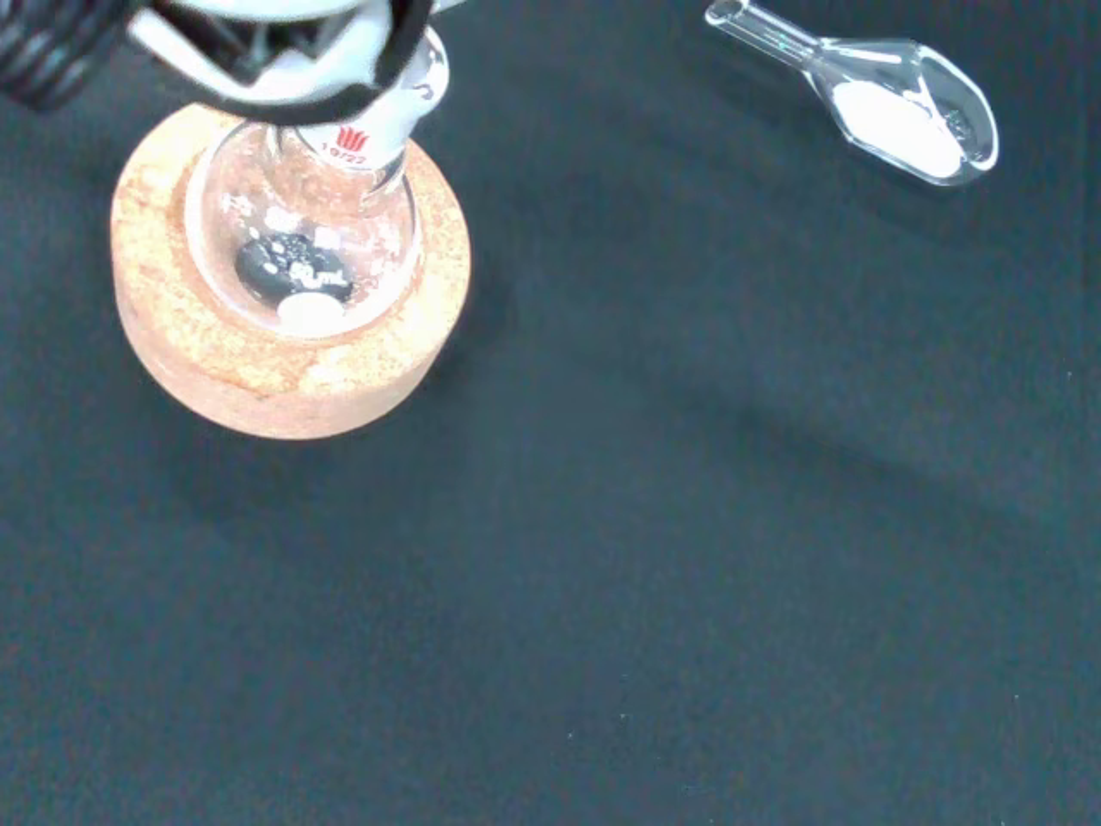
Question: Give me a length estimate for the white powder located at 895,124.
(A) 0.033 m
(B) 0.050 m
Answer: (B) 0.050 m

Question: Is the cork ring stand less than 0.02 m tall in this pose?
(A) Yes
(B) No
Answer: (B) No

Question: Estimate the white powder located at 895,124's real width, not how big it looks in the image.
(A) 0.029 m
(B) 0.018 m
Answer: (B) 0.018 m

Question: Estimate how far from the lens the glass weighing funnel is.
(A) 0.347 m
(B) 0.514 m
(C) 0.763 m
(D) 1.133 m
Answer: (A) 0.347 m

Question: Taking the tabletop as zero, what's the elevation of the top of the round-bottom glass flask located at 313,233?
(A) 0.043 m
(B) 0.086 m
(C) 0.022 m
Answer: (B) 0.086 m

